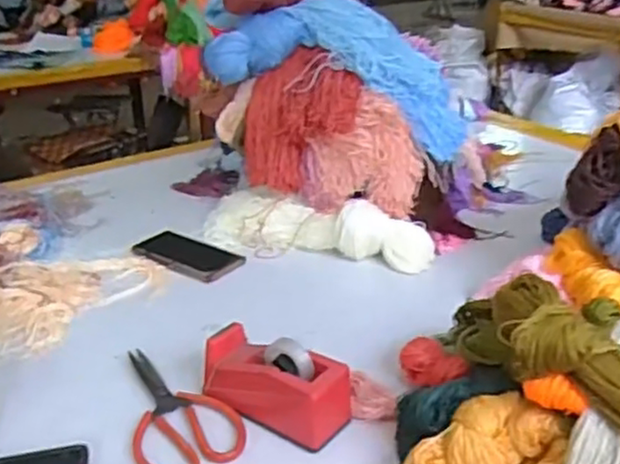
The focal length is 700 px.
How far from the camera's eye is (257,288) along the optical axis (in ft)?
3.013

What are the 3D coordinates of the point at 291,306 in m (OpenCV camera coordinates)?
(-0.023, 0.095, 0.890)

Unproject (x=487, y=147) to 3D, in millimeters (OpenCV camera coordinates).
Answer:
(321, -153, 1264)

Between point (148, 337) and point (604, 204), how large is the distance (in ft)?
1.733

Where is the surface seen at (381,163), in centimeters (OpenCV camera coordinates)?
(10.4, -10.0, 101.4)

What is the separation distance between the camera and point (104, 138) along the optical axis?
7.917 ft

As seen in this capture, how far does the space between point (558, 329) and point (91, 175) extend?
3.188ft

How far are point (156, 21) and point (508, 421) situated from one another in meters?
2.141

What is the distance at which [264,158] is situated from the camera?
40.41 inches

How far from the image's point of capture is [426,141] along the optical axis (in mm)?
1065

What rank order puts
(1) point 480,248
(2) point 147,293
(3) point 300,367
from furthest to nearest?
(1) point 480,248 > (2) point 147,293 > (3) point 300,367

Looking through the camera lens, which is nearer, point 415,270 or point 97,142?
point 415,270

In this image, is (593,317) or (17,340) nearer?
(593,317)

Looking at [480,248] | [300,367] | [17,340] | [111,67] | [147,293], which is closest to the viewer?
[300,367]

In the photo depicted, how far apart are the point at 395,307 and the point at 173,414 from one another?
32.9 centimetres

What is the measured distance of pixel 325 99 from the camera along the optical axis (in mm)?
1007

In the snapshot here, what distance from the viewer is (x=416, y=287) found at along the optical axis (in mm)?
919

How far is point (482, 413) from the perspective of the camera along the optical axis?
575 mm

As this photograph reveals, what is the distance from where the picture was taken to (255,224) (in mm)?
1017

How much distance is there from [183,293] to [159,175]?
0.429 m

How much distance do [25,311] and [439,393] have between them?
0.518 m

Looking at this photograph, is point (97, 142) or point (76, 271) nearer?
point (76, 271)

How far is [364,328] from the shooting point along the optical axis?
2.799ft
